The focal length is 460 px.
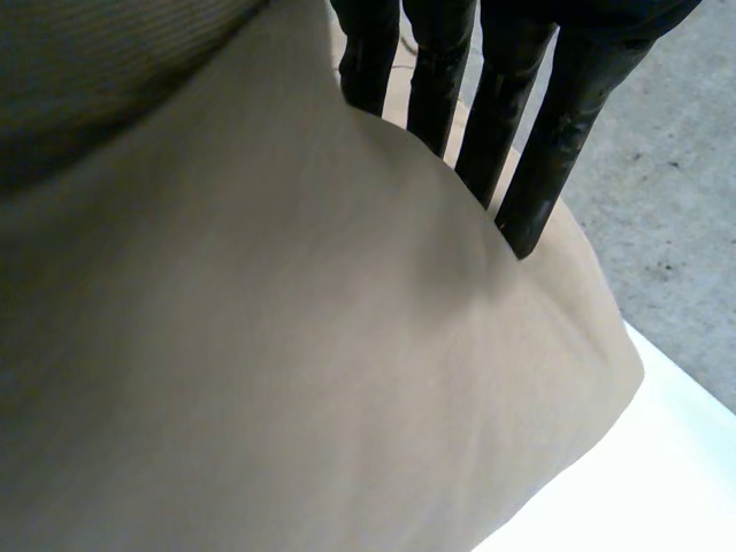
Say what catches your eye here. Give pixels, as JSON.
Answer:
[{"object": "cloth", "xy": [289, 346]}]

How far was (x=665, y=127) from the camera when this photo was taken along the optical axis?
514mm

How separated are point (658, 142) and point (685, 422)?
1.110ft

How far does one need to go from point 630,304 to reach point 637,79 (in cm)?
26.4

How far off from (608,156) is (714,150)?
0.103m

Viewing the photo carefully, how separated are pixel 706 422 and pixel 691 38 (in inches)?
16.07

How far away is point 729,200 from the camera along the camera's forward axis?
0.489 meters

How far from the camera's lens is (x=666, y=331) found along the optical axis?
1.740 feet

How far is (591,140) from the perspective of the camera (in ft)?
1.815

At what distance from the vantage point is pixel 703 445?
12.15 inches

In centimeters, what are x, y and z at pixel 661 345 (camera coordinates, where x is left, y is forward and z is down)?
(-35.3, 53.3, 8.7)

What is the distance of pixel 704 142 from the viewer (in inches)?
19.54

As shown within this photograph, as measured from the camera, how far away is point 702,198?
1.647ft

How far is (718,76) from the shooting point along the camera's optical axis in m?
0.485

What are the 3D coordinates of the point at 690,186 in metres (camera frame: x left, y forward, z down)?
(-0.368, 0.506, -0.096)
